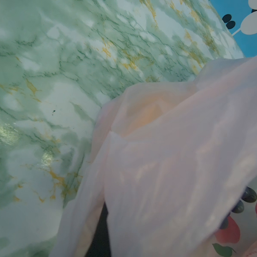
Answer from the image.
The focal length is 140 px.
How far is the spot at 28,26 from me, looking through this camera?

12 centimetres

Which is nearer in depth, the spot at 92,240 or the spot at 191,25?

the spot at 92,240

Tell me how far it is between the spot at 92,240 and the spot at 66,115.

10 centimetres

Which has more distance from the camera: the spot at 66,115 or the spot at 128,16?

the spot at 128,16

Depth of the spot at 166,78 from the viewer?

23 centimetres

